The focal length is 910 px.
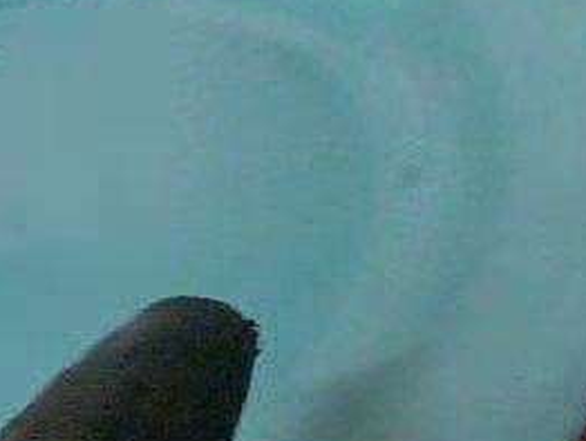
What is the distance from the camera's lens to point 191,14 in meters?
0.21

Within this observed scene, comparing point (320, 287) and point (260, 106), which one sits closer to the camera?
point (320, 287)

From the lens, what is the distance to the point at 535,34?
15.8cm

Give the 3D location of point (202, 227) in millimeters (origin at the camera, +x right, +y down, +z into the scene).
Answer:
(-16, 1, 167)

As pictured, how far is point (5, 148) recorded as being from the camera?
0.19 meters

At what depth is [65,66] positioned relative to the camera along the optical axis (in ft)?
0.68

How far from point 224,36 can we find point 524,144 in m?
0.08

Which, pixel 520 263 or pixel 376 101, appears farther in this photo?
pixel 376 101

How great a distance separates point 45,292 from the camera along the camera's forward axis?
0.536 feet

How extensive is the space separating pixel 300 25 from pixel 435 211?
66 mm

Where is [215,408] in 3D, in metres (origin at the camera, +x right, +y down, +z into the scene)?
(-0.007, 0.019, 0.090)

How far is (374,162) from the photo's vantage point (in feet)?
0.55

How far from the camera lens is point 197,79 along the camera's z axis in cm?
19.7

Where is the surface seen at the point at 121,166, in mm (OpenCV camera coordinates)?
(-32, -10, 182)

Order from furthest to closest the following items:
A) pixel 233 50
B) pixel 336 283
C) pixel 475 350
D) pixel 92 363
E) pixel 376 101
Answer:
pixel 233 50
pixel 376 101
pixel 336 283
pixel 475 350
pixel 92 363

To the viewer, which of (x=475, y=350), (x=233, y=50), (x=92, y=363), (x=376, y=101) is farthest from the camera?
(x=233, y=50)

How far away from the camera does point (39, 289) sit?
0.538ft

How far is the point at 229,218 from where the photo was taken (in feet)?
0.55

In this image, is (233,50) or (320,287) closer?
(320,287)

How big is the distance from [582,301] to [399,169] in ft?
0.18

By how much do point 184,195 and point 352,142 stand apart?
3.3 cm

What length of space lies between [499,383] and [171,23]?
128mm

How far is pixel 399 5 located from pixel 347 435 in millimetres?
98
